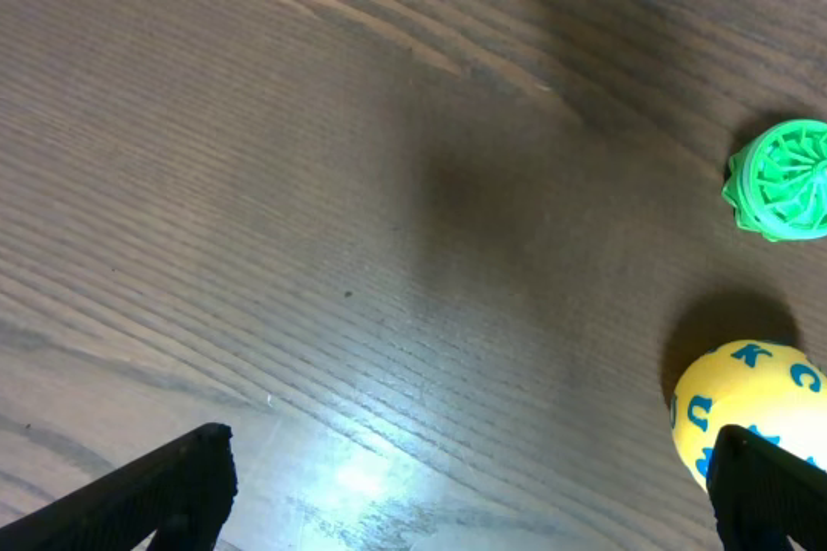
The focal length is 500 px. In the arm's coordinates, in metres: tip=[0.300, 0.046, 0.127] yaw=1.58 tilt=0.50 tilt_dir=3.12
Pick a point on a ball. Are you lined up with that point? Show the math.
Ball: at (755, 387)
Where the gripper would land: (457, 360)
Gap right in the picture ~ 0.108 m
Gap up in the picture ~ -0.002 m
Picture right, in the arm's axes = (cos(yaw), sin(yaw)) = (cos(1.58), sin(1.58)) = (-0.009, 1.000)
Picture up, in the arm's axes = (-sin(yaw), cos(yaw)) = (-1.000, -0.009)
Move = gap right * picture right + gap up * picture up = 0.108 * (-0.009, 1.000) + (-0.002) * (-1.000, -0.009) = (0.001, 0.108) m
Goal = tip + move = (0.300, 0.046) + (0.001, 0.108) = (0.301, 0.154) m
Distance to move = sqrt(0.001**2 + 0.108**2) = 0.108 m
Lined up (within 0.02 m)? 0.108 >= 0.02, so no
